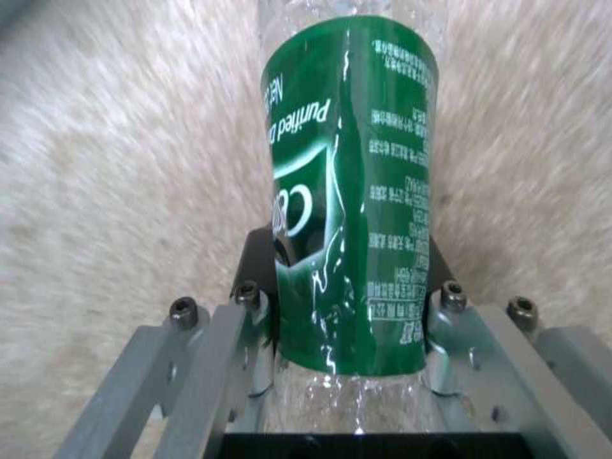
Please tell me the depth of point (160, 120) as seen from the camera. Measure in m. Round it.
0.22
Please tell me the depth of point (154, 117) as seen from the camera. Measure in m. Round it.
0.22
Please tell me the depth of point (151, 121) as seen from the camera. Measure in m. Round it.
0.22
